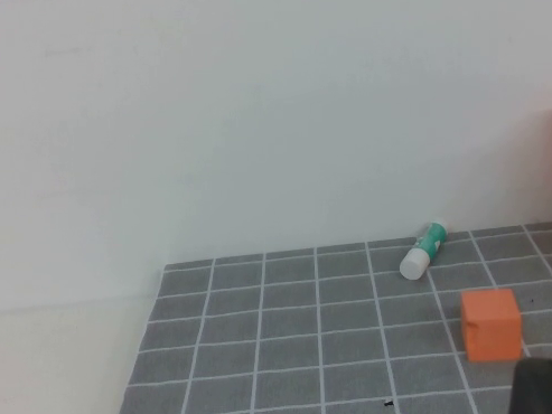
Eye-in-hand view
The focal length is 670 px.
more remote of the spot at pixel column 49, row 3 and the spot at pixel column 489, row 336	The spot at pixel column 49, row 3.
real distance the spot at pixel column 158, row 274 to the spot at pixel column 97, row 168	0.123 m.
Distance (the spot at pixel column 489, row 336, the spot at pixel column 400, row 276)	0.134 m.
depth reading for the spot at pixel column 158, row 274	0.684 m.
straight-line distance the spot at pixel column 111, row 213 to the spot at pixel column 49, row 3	0.193 m.
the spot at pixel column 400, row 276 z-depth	0.592 m.
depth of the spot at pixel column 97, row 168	0.638 m.
